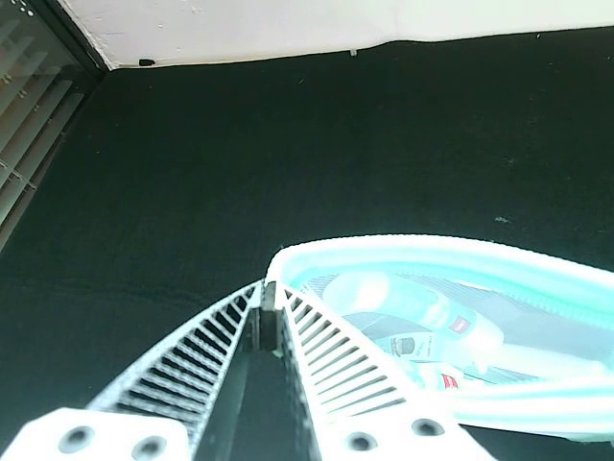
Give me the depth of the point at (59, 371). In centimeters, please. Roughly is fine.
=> Close to 40 cm.
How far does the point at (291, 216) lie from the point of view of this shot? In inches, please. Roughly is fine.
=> It's roughly 16 in from the lens.
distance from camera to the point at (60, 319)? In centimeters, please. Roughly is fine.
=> I'd estimate 42 cm.
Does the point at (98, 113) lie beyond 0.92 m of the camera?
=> no
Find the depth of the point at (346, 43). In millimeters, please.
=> That's 531 mm.
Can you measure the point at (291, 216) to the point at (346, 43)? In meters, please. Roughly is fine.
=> Just about 0.25 m.
